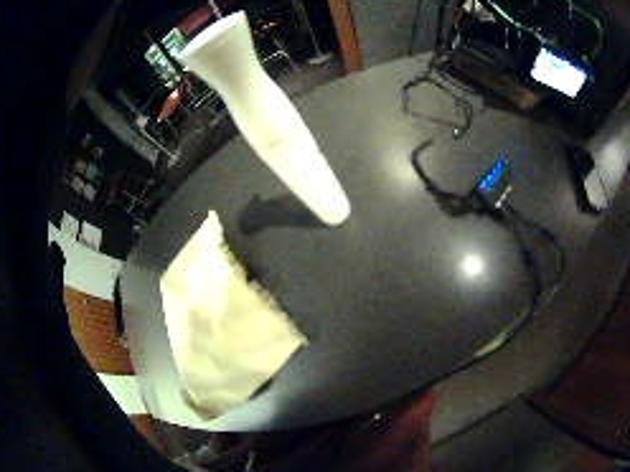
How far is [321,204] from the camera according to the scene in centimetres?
25.7

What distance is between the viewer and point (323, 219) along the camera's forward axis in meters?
0.301

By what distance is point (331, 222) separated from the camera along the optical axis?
0.304 m

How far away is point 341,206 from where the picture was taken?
281mm
